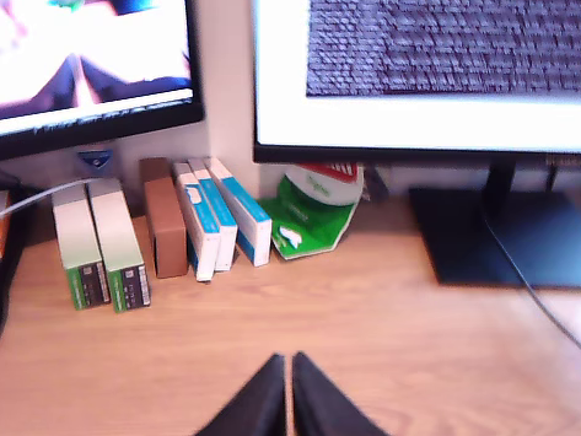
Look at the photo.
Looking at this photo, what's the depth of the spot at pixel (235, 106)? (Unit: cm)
Roughly 60.1 cm.
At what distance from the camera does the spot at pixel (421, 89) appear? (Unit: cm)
Approximately 48.1 cm.
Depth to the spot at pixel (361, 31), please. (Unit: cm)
45.9 cm from the camera.
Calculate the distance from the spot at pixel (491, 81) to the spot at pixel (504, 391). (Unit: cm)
It's about 25.3 cm.
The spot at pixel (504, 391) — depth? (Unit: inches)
Its depth is about 16.9 in.
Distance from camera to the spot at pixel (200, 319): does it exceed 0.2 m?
Yep.
